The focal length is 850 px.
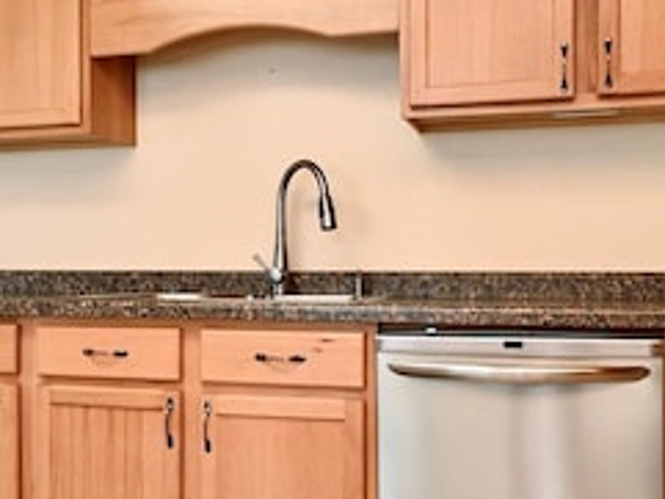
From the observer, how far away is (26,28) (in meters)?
2.59

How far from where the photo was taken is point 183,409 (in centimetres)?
214

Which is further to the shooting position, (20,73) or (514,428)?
(20,73)

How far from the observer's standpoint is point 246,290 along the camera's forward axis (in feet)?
8.88

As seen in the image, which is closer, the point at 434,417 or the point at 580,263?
the point at 434,417

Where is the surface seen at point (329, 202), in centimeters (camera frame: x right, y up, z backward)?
(-1, 13, -249)

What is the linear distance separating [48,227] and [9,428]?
876 millimetres

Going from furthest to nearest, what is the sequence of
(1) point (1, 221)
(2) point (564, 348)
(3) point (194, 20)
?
(1) point (1, 221) → (3) point (194, 20) → (2) point (564, 348)

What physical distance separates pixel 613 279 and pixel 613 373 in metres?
0.65

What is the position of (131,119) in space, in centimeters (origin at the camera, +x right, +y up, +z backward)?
(-67, 42, -281)

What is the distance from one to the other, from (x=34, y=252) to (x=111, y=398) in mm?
951

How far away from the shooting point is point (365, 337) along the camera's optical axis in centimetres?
203

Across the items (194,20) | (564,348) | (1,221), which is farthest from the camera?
(1,221)

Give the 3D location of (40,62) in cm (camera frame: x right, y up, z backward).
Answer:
(-89, 57, -258)

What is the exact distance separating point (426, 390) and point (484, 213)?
0.75 meters

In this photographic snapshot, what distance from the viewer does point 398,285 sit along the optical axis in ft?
8.51

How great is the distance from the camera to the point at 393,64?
2.60 metres

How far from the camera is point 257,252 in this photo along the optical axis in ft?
8.88

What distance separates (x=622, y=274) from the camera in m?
2.44

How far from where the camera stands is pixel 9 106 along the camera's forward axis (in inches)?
102

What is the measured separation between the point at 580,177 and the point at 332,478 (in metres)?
1.13

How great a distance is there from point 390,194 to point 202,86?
717 mm

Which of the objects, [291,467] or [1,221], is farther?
[1,221]
